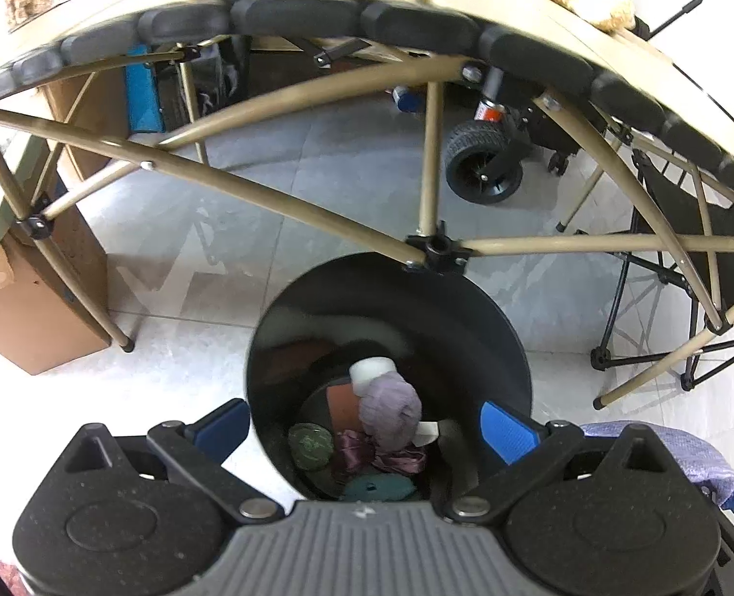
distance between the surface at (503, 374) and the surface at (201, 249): 56.5 cm
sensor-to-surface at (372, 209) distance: 72.5 cm
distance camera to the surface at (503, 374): 30.2 cm
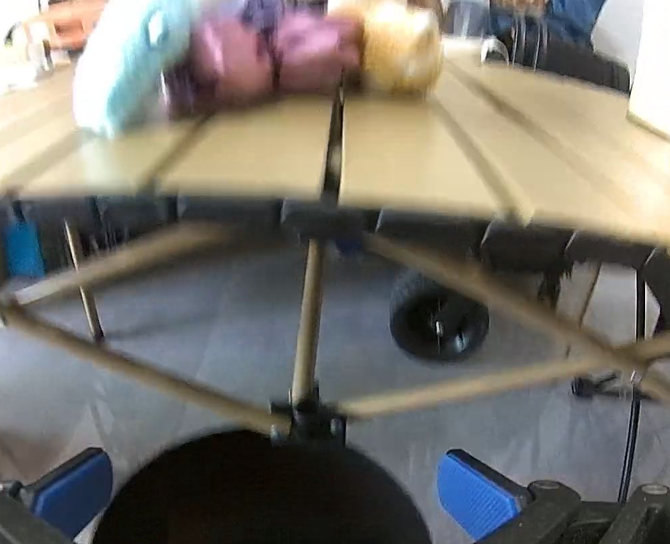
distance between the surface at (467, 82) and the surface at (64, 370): 75.8 cm
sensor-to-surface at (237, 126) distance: 21.8 cm
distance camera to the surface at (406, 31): 27.0 cm
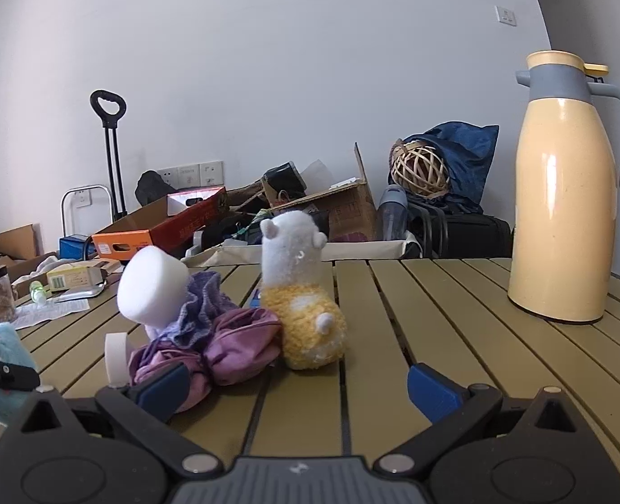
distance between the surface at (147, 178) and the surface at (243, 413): 111.3 cm
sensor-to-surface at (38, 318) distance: 38.9 cm
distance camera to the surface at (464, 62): 104.5 cm
